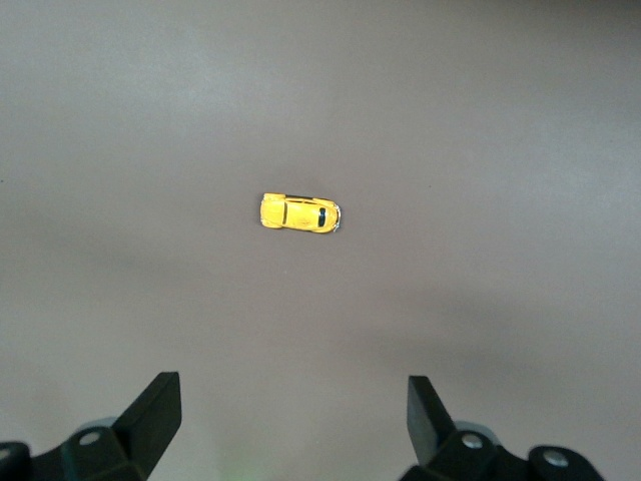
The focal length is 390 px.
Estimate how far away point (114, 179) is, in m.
0.560
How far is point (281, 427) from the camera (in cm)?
61.9
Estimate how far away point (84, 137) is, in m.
0.551
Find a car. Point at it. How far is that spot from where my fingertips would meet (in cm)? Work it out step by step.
Where the fingertips would meet: at (297, 383), depth ~ 16.4 cm
Car: at (312, 214), depth ~ 51.5 cm
Ahead = object depth - fingertip depth = 51.5 - 16.4 = 35.1 cm
Right of the fingertips ~ -0.3 cm
Down from the fingertips ~ -9.6 cm
Straight-line distance = sqrt(ahead**2 + right**2 + down**2) = sqrt(35.1**2 + (-0.3)**2 + (-9.6)**2) = 36.4 cm
